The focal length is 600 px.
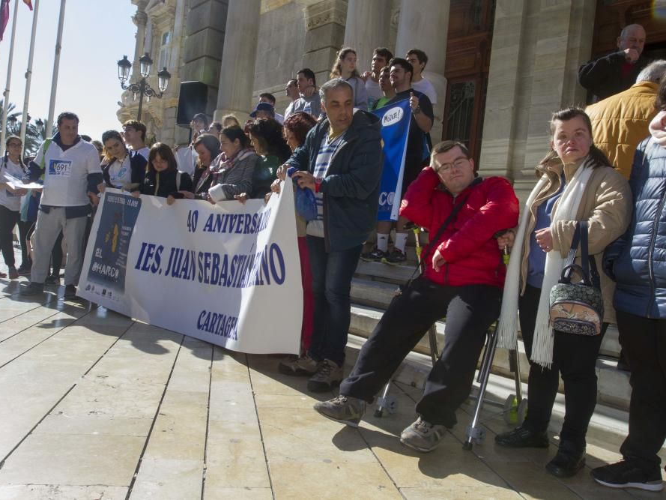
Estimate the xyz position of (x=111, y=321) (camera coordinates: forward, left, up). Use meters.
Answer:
(5.88, 2.17, -0.70)

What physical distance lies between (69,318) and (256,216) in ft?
7.63

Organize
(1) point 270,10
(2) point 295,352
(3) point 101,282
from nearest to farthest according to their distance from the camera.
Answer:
(2) point 295,352
(3) point 101,282
(1) point 270,10

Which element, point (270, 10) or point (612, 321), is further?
point (270, 10)

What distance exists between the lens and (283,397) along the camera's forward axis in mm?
3842

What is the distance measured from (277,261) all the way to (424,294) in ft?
4.16

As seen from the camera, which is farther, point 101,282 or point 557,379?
point 101,282

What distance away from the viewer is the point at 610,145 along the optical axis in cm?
365

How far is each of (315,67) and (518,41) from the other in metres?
4.93

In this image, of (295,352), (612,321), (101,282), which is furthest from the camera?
(101,282)

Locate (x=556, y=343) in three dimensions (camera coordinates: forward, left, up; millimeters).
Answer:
(3107, -1156, -485)

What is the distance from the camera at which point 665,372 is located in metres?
2.73

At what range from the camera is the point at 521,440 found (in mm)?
3302

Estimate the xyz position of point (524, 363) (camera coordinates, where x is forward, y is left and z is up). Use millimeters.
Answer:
(4116, -1310, -776)

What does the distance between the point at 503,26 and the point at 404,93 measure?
382cm

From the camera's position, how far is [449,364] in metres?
3.19

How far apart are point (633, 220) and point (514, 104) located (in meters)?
5.99

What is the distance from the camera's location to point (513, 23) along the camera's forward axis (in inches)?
340

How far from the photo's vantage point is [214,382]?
4.01 meters

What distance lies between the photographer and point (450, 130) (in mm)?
10202

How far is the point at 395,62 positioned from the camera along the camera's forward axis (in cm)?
590

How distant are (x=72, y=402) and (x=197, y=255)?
7.44 ft

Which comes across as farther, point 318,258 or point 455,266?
point 318,258
